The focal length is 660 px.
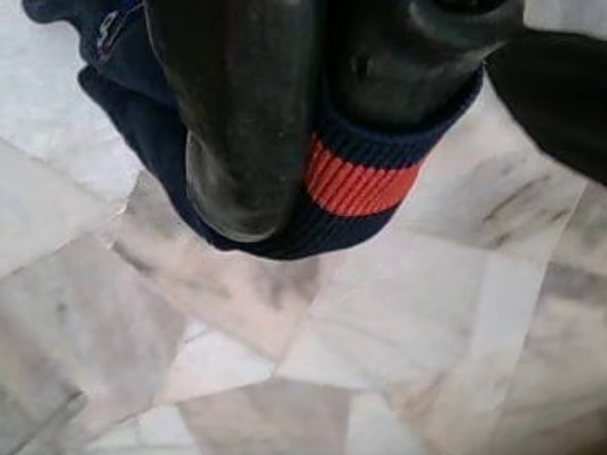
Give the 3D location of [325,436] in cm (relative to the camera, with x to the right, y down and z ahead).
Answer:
(3.8, 36.4, 112.9)

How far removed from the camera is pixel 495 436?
1.261m

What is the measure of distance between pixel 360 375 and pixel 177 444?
319mm

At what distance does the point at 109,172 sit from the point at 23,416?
16.30 inches

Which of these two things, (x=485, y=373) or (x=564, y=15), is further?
(x=485, y=373)

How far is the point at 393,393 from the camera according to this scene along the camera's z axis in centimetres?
112.0

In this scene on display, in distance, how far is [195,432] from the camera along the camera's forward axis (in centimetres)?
104.4

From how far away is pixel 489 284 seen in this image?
104.5 centimetres

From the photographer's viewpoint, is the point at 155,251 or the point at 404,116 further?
the point at 155,251

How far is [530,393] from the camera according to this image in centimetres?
121.8

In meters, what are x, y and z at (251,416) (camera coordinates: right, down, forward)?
(-0.086, 0.309, 1.058)

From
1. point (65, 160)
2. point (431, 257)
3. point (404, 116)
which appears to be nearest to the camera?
point (404, 116)

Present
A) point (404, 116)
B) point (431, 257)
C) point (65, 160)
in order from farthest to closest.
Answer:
1. point (431, 257)
2. point (65, 160)
3. point (404, 116)

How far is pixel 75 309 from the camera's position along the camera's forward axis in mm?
870

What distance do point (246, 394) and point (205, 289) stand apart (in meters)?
0.223

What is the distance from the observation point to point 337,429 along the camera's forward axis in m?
1.130

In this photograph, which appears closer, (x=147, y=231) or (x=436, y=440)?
(x=147, y=231)

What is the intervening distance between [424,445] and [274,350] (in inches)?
16.35

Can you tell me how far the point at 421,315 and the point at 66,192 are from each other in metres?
0.566

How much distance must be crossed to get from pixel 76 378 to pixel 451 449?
2.351 feet

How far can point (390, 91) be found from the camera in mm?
66

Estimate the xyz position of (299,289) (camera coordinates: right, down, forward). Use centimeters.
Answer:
(-0.7, 9.0, 94.9)

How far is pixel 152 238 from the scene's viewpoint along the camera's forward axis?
84.7cm
